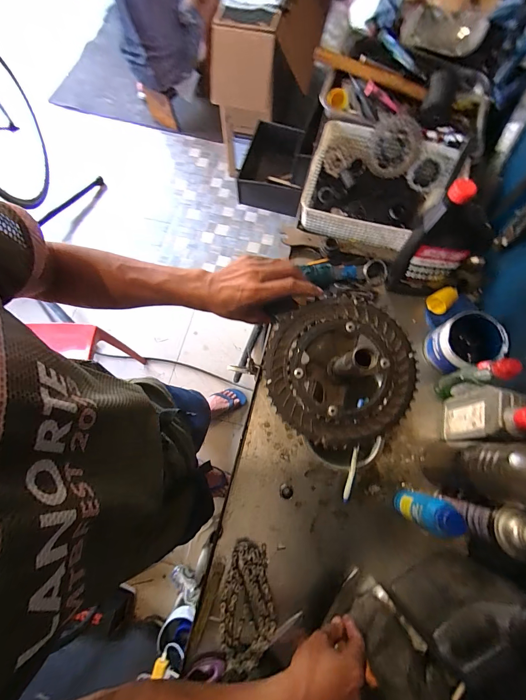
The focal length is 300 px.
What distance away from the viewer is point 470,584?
40.1 cm

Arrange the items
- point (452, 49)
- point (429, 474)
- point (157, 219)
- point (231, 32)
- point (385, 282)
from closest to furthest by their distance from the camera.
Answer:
point (429, 474)
point (385, 282)
point (452, 49)
point (231, 32)
point (157, 219)

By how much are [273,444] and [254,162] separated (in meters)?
1.166

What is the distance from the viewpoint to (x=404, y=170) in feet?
2.379

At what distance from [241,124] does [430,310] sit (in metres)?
1.442

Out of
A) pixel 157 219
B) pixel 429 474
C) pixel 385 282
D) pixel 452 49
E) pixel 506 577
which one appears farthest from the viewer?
pixel 157 219

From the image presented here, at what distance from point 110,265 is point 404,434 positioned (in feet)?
1.867

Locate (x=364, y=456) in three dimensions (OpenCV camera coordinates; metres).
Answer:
(0.187, 0.197, 0.554)

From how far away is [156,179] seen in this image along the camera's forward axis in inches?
74.31

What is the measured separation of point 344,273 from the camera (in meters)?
0.646

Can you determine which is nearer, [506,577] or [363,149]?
[506,577]

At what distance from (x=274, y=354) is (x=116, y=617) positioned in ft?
4.109

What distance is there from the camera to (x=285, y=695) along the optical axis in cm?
33.5

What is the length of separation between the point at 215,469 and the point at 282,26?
6.019ft

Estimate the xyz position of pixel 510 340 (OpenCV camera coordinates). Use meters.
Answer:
(0.423, -0.016, 0.513)

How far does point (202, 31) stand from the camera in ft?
5.431

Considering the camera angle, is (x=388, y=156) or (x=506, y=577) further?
(x=388, y=156)

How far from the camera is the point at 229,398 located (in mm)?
1411

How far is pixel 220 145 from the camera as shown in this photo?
6.343 ft

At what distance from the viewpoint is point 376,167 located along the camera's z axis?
74.3 cm

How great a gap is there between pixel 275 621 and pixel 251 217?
1.779 m

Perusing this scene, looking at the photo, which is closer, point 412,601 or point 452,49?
point 412,601

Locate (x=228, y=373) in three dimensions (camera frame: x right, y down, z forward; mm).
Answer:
(-168, 116, 1478)
